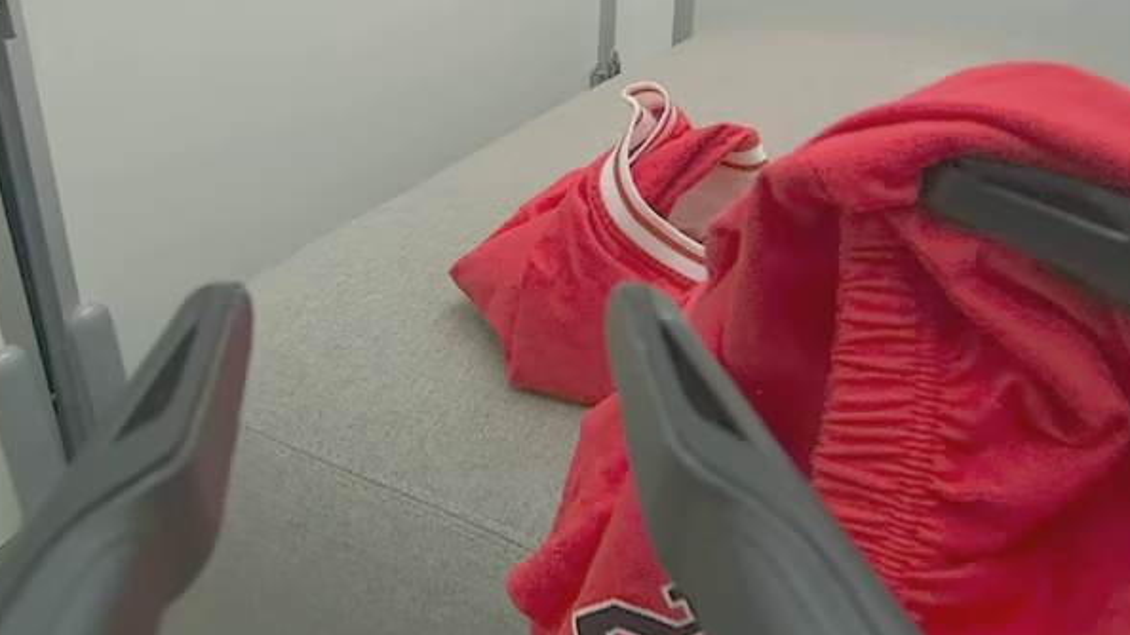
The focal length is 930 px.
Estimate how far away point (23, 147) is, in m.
0.685
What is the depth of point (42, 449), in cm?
74.8
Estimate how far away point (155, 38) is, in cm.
76.5
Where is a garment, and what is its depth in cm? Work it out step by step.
Position in the image: (605, 232)
Edge pixels: (504, 357), (725, 126)
Span in the image = √((725 - 504)² + (357 - 126)²) = 320 px
Actual span ≈ 14.3 cm
Distance from the camera = focal length · actual span / span in the image = 930 · 14.3 / 320 = 41.6 cm
